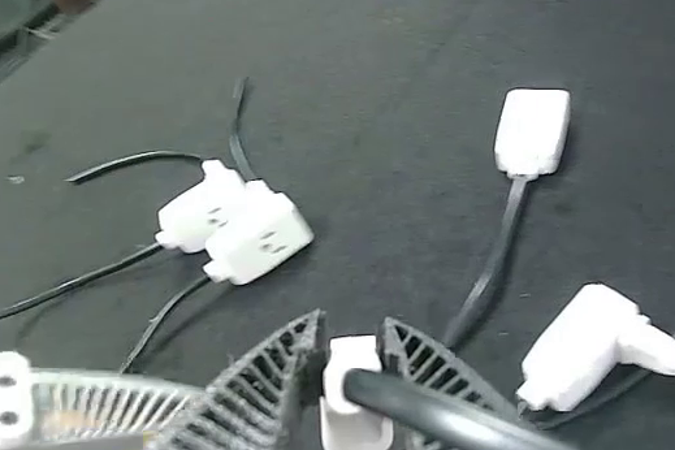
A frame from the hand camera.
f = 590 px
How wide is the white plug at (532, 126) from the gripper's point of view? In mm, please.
about 36 mm
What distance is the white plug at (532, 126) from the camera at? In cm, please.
about 31.6 cm
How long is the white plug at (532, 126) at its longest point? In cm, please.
about 5.1 cm
